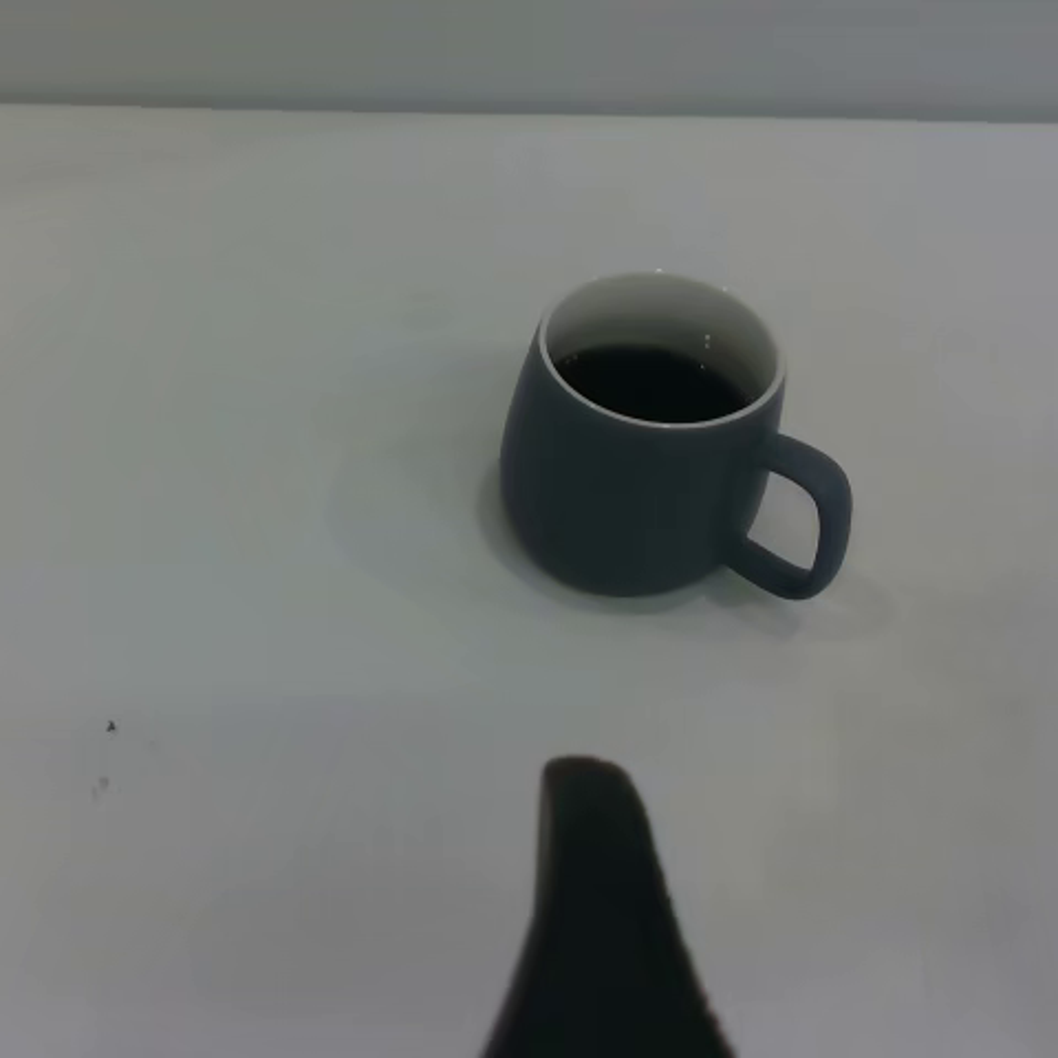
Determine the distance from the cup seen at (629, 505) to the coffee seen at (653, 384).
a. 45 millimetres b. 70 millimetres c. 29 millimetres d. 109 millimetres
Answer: b. 70 millimetres
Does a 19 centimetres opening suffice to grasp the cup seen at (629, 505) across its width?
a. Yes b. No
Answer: a. Yes
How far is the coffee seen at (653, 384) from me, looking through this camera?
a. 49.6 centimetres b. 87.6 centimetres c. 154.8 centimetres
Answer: a. 49.6 centimetres
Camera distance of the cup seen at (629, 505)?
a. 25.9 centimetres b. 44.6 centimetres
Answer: b. 44.6 centimetres
